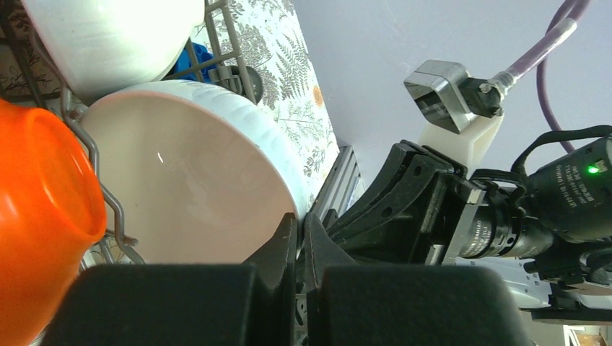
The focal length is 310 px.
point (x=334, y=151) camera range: 60 centimetres
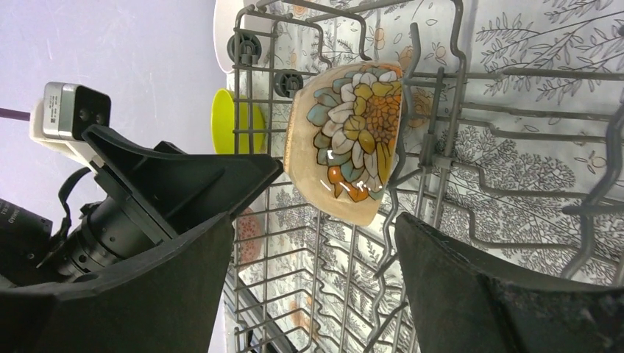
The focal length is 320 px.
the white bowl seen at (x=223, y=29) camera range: 44 centimetres
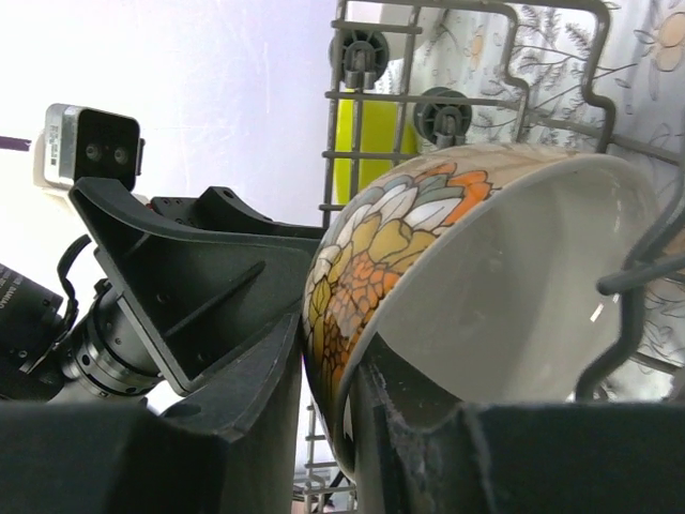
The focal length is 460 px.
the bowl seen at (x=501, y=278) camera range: 17 centimetres
